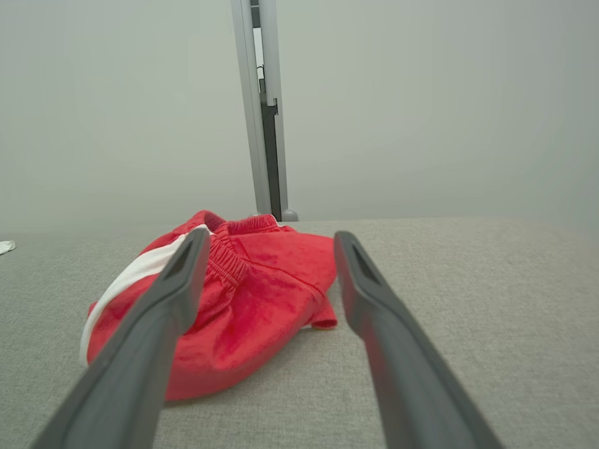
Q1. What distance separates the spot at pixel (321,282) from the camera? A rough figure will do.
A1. 24 cm.

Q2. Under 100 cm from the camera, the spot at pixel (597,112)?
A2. Yes.

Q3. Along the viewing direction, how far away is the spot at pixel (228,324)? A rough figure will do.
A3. 20 cm.

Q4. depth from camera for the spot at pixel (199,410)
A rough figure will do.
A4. 20 cm.

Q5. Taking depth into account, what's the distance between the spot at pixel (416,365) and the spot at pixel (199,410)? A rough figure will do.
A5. 18 cm.

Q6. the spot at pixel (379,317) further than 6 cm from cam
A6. Yes.

